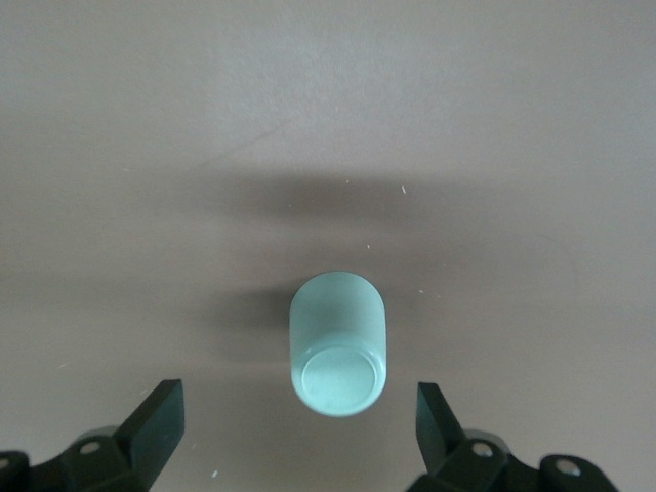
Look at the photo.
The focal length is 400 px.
Does the TCP fall short of the light blue cup after 3 cm along its heading? True or false? Answer: true
In order to align with the light blue cup, should the arm translate left or right? Tell me briefly. Answer: Right, as far as I can tell.
